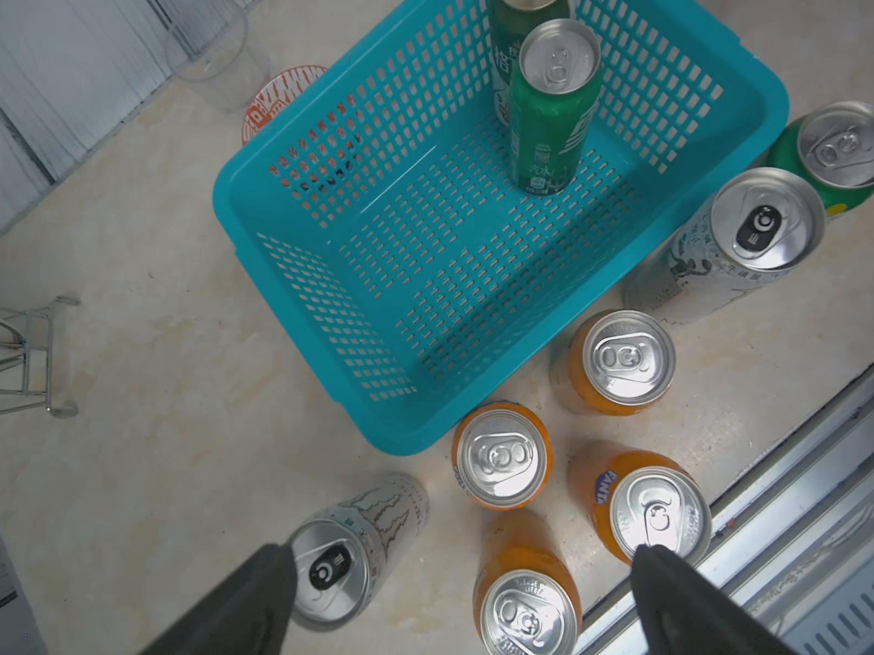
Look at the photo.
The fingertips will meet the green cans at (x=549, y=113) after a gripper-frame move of 7 cm right, 11 cm up and 23 cm forward.
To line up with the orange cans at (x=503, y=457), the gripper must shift right.
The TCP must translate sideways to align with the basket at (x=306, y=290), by 11 cm left.
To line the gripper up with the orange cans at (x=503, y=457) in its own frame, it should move 3 cm right and 7 cm down.
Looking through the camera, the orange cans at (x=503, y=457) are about 22 cm away.
